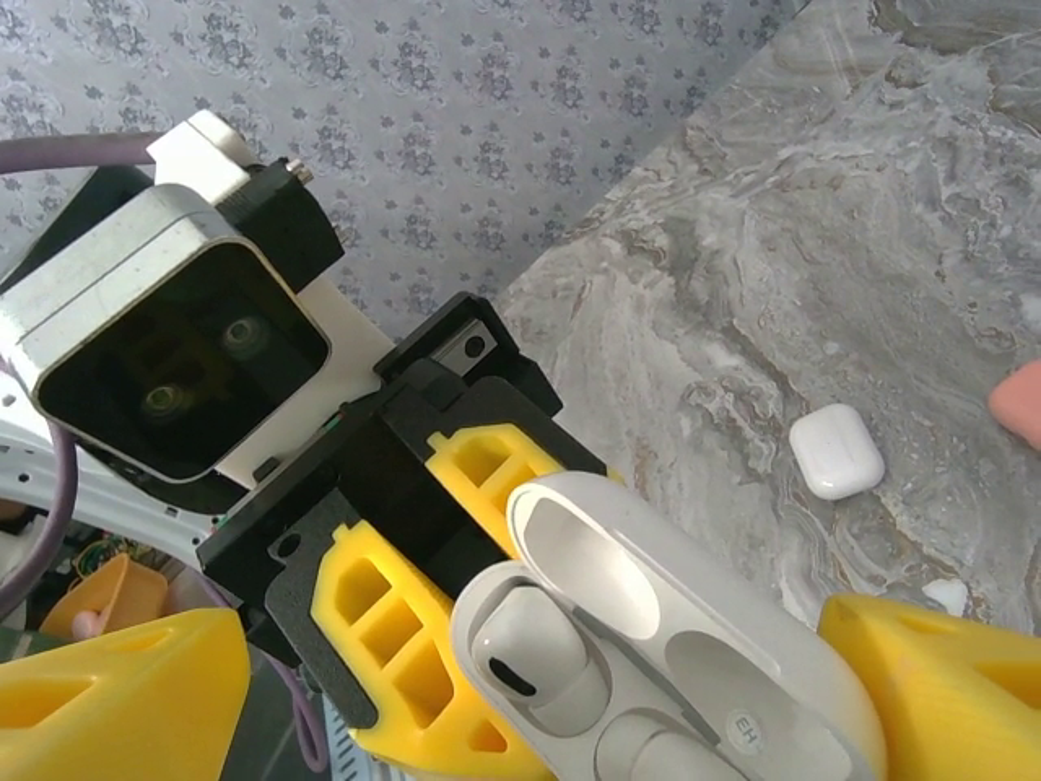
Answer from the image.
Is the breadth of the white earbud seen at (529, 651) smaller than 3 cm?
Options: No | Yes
Yes
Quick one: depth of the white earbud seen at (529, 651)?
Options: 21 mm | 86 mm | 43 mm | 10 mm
86 mm
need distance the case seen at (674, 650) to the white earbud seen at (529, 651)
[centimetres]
2.0 cm
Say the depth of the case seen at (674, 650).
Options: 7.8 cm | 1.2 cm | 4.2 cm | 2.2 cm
7.8 cm
